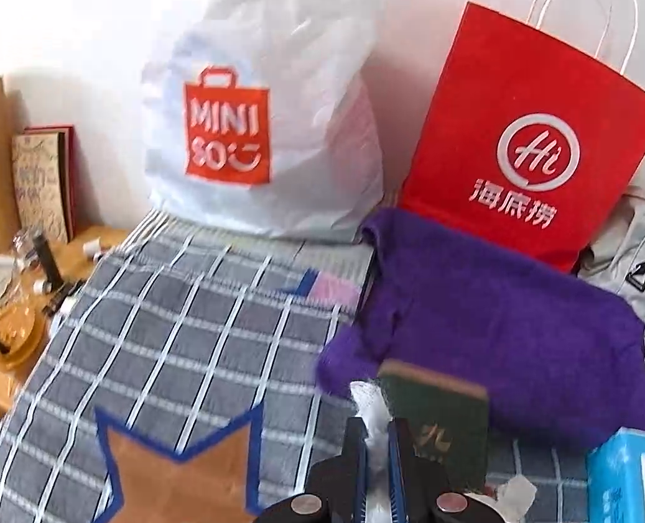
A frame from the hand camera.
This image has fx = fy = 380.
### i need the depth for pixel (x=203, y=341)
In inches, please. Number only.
11.7

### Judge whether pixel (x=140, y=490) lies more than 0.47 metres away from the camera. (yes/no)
No

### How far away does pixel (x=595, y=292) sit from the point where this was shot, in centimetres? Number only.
37.7

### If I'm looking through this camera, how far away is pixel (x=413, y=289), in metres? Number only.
0.366

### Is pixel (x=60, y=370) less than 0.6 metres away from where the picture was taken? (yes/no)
Yes

